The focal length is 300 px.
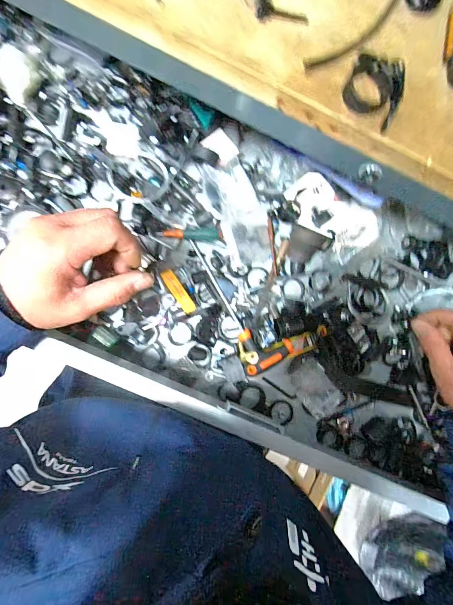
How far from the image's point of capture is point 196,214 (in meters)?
0.409

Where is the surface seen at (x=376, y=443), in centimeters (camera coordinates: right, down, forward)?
(21.2, 19.9, 42.4)

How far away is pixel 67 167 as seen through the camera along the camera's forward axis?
394 mm

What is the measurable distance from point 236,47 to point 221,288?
25.2 centimetres

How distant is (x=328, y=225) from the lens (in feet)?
1.344

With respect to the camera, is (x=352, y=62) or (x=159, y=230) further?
(x=159, y=230)

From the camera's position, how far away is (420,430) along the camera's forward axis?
0.426 meters

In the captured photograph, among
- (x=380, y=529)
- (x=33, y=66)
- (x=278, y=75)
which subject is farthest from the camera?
(x=380, y=529)

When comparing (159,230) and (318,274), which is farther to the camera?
(318,274)

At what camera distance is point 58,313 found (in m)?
0.247

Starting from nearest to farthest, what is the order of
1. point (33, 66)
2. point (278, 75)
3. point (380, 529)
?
point (278, 75)
point (33, 66)
point (380, 529)

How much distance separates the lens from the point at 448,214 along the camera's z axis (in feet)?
1.339

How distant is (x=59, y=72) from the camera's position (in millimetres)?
399

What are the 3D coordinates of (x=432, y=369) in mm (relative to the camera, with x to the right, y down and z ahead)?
(242, 78, 351)

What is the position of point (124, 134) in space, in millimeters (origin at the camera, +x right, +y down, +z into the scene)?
(-136, -224, 401)

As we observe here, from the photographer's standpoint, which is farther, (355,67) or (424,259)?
(424,259)

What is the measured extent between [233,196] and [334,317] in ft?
0.728

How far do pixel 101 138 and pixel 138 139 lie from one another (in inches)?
1.80

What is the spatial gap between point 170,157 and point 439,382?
427 mm

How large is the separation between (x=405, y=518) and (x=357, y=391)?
1.276ft

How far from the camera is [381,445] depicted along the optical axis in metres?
0.423

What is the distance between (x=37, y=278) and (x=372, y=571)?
81.1 centimetres

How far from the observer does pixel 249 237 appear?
0.408 m
